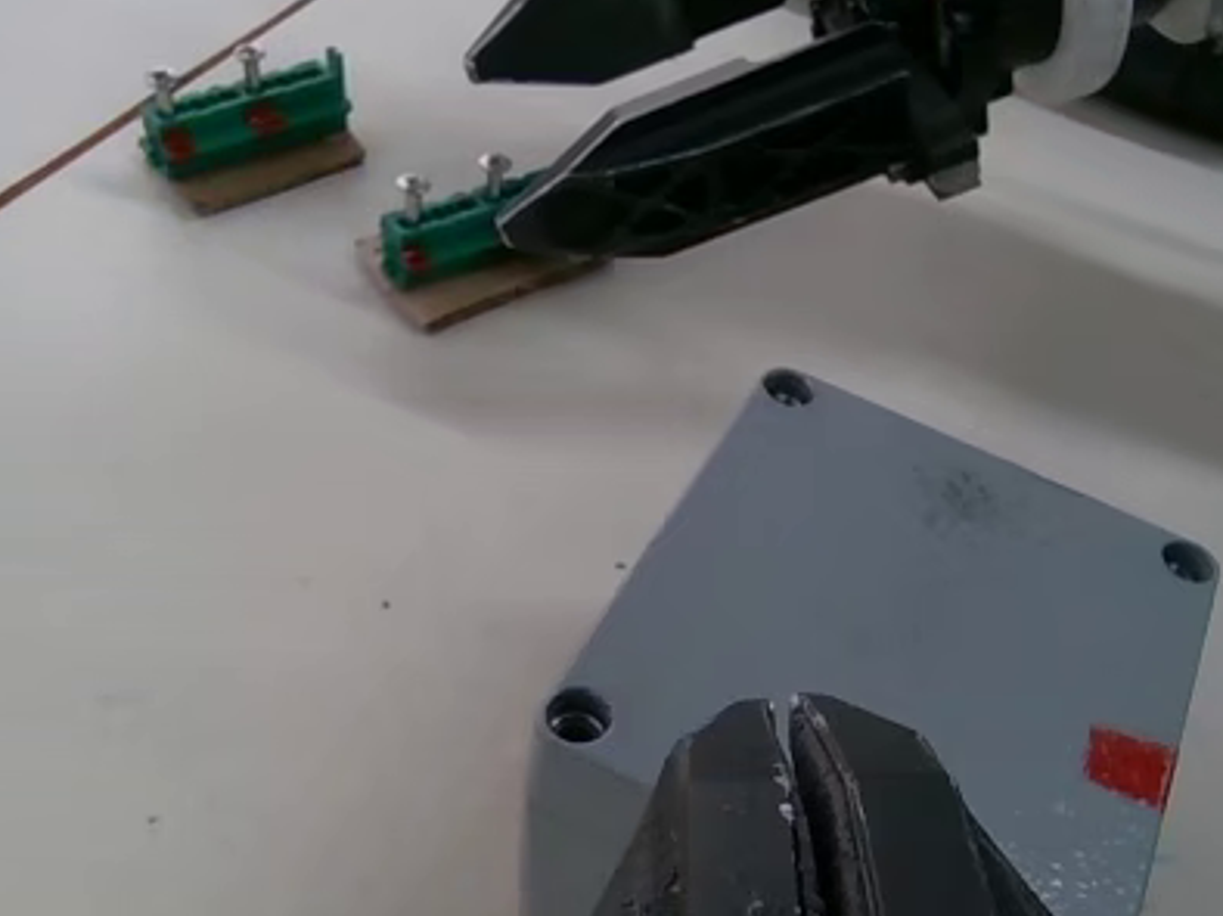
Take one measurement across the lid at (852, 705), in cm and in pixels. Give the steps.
Physical span ≈ 7.4 cm
Edges: (588, 641), (1170, 783)
Span in the image = √((1170 - 588)² + (783 - 641)²) = 599 px
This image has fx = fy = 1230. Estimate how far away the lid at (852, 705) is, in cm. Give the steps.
Distance = focal length × physical span / span in the image = 1230 × 7.4 / 599 = 15.2 cm
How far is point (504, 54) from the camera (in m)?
0.272
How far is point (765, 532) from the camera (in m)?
0.159
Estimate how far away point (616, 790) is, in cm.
13.9
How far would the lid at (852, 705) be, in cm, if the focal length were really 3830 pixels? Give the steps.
Distance = focal length × physical span / span in the image = 3830 × 7.4 / 599 = 47.3 cm
